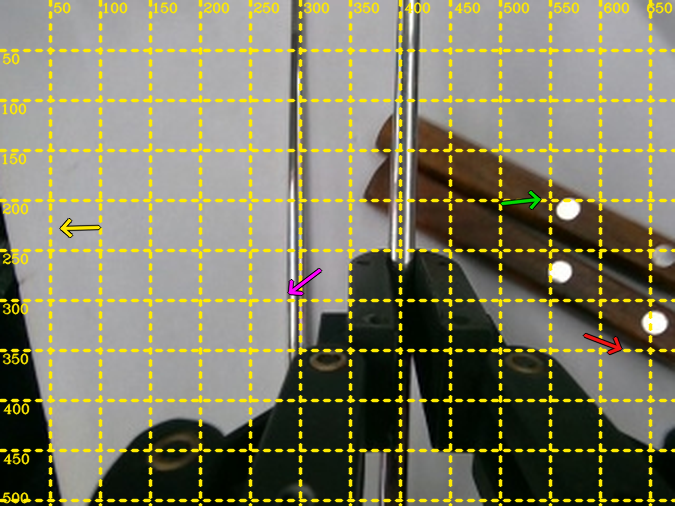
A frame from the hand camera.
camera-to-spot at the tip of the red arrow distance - 12 cm.
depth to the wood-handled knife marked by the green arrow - 13 cm.
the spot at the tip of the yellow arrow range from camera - 17 cm.
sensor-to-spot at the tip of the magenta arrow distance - 15 cm.
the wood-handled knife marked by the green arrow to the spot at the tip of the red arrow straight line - 5 cm.
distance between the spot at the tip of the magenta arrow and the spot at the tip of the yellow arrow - 9 cm.
